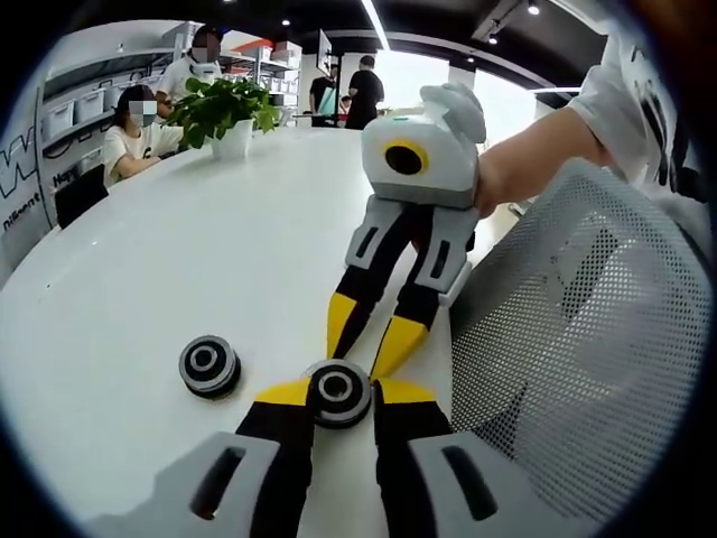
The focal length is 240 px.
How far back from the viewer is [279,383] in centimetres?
13.9

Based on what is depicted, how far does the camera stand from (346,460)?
0.342 ft

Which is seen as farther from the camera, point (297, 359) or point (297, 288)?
point (297, 288)

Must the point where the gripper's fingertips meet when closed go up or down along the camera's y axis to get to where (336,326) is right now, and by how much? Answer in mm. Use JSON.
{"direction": "up", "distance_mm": 23}

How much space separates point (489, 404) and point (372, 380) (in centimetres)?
9.4

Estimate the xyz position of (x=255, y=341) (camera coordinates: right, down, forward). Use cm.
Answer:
(-7.4, 5.1, 16.2)

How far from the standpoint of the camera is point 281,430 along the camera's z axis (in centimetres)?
6.2

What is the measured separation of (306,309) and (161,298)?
0.152 m

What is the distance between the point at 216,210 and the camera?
32.8 cm

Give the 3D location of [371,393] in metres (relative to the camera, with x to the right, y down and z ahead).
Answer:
(0.010, 0.071, 0.126)

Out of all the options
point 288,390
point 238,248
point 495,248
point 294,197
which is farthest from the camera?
point 294,197

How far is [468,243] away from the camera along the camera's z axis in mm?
142

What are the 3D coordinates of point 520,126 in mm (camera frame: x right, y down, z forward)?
(3431, -3044, 3298)

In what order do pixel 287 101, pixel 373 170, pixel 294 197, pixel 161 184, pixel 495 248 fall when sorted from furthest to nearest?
pixel 287 101 → pixel 161 184 → pixel 294 197 → pixel 495 248 → pixel 373 170

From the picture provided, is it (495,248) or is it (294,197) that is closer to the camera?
(495,248)

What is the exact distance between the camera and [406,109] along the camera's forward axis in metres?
0.122

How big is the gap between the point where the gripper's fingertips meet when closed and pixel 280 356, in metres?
0.069

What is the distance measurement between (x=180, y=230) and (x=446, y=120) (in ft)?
1.156

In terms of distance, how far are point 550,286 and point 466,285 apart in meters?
0.089

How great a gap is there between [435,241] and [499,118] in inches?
218.78

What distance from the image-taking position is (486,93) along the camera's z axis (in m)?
3.415

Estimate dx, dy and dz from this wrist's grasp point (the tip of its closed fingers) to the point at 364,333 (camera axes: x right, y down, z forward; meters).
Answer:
(0.004, -0.012, 0.064)

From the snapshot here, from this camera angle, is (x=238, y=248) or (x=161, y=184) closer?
(x=238, y=248)

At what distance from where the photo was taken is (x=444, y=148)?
0.377 ft

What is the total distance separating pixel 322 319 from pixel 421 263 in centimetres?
9.0

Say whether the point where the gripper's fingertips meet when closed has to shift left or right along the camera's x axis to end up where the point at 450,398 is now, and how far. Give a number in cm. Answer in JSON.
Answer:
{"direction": "right", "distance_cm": 6.3}

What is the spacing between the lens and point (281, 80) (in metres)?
2.828
